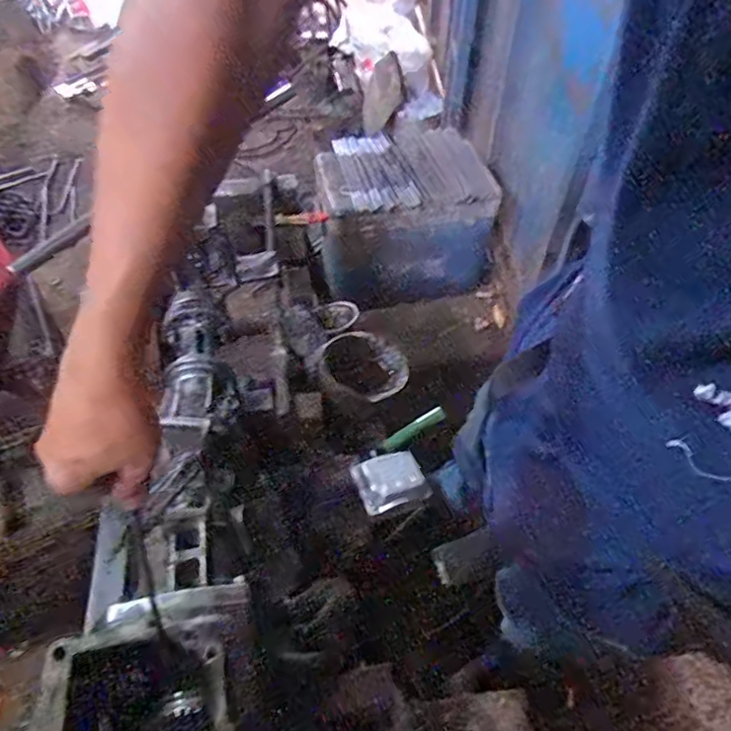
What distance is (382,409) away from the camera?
794 mm

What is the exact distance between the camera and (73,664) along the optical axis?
0.455m

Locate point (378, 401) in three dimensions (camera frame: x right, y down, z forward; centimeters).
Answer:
(1.9, 5.0, 79.7)

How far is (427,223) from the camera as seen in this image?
1.616 metres

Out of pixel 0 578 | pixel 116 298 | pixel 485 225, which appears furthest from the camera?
pixel 485 225

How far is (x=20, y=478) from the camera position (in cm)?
138.6

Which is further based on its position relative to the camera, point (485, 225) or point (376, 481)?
point (485, 225)

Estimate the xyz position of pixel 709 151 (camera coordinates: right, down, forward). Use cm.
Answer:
(27.4, -17.0, 45.6)

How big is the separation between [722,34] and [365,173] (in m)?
1.252

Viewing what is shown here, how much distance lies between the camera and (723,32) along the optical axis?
0.407m

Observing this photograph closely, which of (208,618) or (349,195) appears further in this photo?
(349,195)

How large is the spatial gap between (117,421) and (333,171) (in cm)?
137.4

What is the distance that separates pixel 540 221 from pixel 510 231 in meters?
0.095

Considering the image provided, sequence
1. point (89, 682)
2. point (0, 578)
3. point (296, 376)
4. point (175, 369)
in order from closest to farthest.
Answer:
point (89, 682)
point (175, 369)
point (296, 376)
point (0, 578)

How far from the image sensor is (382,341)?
862 mm

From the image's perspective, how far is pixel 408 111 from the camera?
86.75 inches

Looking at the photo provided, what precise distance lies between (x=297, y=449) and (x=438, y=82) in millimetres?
1986

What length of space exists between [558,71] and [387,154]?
0.612 m

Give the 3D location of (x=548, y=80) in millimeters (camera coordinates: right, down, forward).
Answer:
(562, -874, 1756)

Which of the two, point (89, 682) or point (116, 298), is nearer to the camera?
point (116, 298)

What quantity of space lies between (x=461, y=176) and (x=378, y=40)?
111.1 cm

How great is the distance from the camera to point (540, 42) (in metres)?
1.743

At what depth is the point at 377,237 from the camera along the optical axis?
1.570 meters
